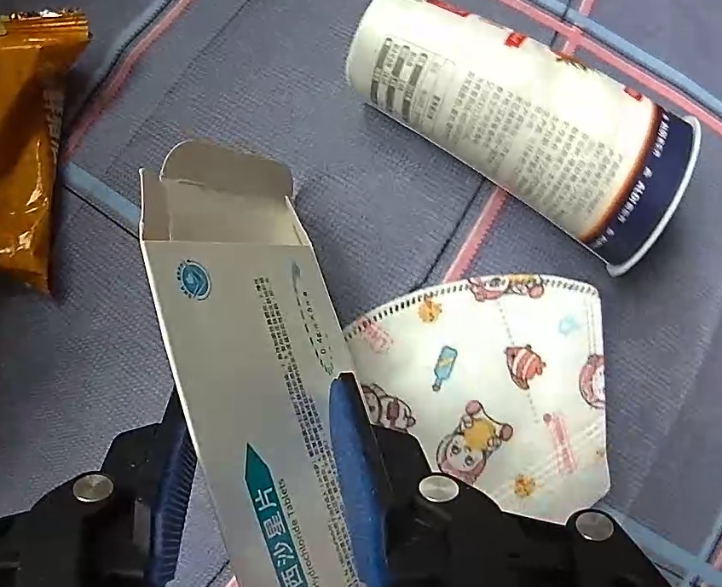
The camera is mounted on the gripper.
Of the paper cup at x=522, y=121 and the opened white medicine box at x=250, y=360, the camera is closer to the opened white medicine box.
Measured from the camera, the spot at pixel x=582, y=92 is 15 cm away.
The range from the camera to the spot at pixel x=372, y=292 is 19 cm.
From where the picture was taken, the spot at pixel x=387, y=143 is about 20 cm away.
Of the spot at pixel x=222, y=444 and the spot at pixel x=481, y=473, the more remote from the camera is the spot at pixel x=481, y=473.
